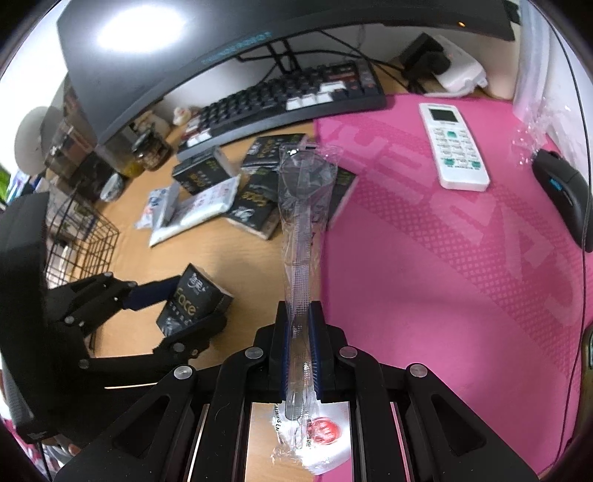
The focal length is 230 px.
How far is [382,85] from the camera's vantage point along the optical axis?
0.792 feet

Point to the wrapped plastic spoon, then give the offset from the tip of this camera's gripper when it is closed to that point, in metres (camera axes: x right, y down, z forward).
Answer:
(302, 223), offset (0.003, -0.049, -0.014)

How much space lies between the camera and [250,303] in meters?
0.176

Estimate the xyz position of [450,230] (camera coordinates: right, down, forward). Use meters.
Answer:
(0.115, -0.013, 0.142)

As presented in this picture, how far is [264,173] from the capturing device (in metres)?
0.204

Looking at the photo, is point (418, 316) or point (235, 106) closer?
point (418, 316)

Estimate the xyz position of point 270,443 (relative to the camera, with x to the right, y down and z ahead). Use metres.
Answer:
(-0.018, 0.143, 0.122)

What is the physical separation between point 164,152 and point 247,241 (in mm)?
287

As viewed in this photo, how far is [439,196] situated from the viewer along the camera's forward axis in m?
0.155

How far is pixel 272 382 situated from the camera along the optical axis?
6.6 centimetres

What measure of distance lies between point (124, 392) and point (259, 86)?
0.378m

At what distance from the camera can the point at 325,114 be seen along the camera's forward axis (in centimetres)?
23.2

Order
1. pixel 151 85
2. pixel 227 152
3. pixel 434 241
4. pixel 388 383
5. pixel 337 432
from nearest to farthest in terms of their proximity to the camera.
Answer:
pixel 388 383
pixel 337 432
pixel 434 241
pixel 151 85
pixel 227 152

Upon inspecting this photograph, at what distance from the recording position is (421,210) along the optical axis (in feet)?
0.513

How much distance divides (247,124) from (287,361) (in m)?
0.277

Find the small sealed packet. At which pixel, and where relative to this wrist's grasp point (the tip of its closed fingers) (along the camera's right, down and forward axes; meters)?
[322,434], offset (0.016, 0.080, -0.021)

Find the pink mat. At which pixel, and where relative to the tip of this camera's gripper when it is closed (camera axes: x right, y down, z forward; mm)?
(445,278), offset (101, -16, 2)

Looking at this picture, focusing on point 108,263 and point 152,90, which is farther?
point 108,263

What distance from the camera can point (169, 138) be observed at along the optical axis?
399mm

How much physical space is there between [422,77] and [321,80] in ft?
0.499
